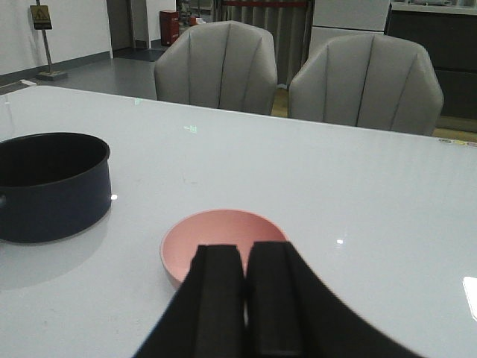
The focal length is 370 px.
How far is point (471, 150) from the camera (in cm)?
79.0
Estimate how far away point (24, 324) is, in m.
0.356
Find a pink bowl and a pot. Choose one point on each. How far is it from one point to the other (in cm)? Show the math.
Pink bowl: at (239, 227), depth ~ 44.7 cm
Pot: at (55, 184), depth ~ 43.3 cm
Gap across the image ~ 22.2 cm
Depth gap = 44.7 - 43.3 = 1.4 cm
Straight-line distance = sqrt(gap across the image**2 + depth gap**2) = sqrt(22.2**2 + 1.4**2) = 22.2 cm
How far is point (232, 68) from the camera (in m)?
1.390
